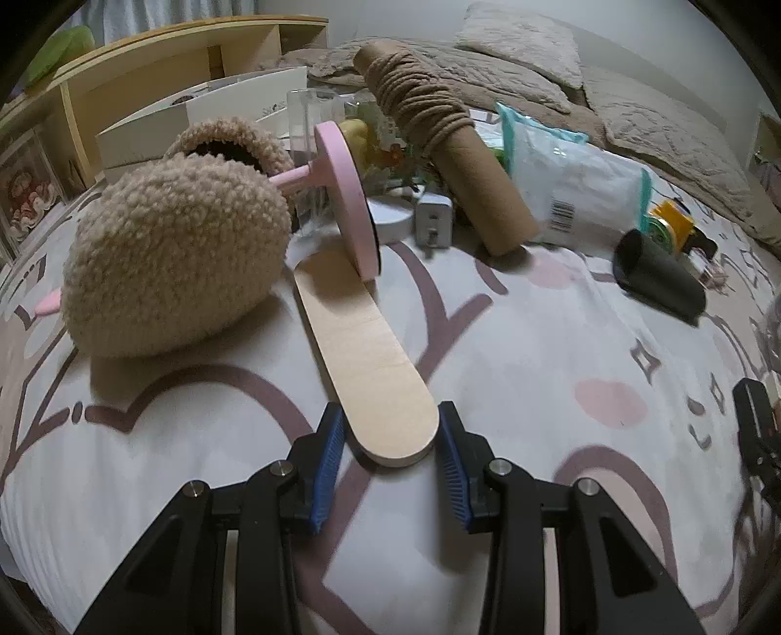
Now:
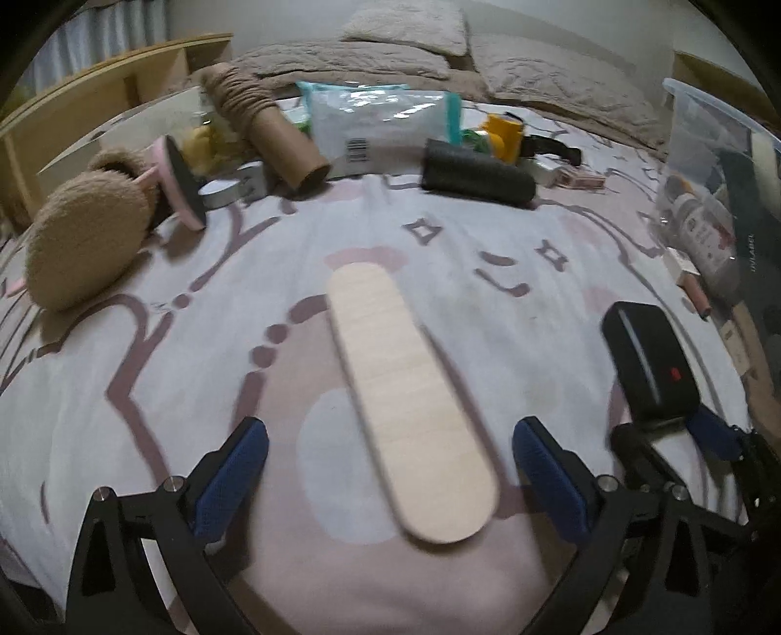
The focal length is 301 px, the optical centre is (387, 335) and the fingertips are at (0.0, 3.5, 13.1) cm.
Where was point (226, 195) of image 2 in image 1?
[394, 229]
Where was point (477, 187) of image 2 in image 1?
[667, 297]
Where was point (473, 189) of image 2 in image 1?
[663, 298]
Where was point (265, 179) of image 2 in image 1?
[451, 224]
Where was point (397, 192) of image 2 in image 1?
[602, 287]
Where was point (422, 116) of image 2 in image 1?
[624, 194]
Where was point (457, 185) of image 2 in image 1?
[653, 291]
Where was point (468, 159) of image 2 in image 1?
[673, 269]
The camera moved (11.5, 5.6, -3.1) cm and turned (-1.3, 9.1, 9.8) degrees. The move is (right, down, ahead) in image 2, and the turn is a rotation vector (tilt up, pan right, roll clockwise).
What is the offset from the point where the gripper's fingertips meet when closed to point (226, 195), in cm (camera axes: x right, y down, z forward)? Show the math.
Match in image 1: (394, 229)
Lens distortion: too large to triangulate
Depth: about 23.1 cm
Right of the camera: about -15.2 cm
Down from the camera: about -13.2 cm
From the fingertips = (right, down, depth) - fingertips = (-15.2, -13.2, 23.1) - (0.0, 3.5, 13.1) = (-15.2, -16.7, 10.0) cm
Between the fingers? no
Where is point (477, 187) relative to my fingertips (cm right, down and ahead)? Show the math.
Match in image 1: (667, 297)
Lens distortion: too large to triangulate
Depth: about 22.5 cm
Right of the camera: about 7.7 cm
Down from the camera: about -12.6 cm
From the fingertips = (right, down, depth) - fingertips = (7.7, -12.6, 22.5) - (0.0, 3.5, 13.1) = (7.7, -16.1, 9.4) cm
Between the fingers? no
